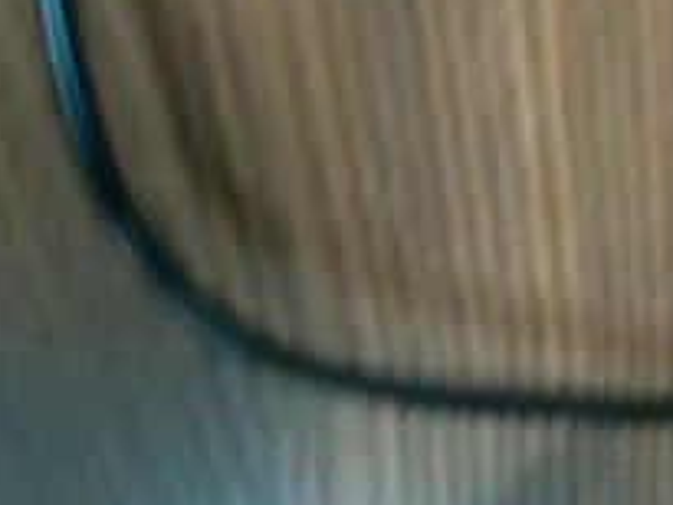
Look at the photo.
Looking through the camera, point <441, 116> is about four inches away.
From the lens, point <228, 303> is about four inches away.
The image puts point <100, 401> at a depth of five inches.
The camera depth at point <477, 103> is four inches.
distance from point <228, 303> to point <441, 116> is roughly one inch
The direct distance between point <280, 486> and point <477, 103> works out to two inches.
Looking through the camera, point <641, 27> is about four inches away.
Of point <280, 486> and point <60, 204>, the more remote from the camera is point <280, 486>.
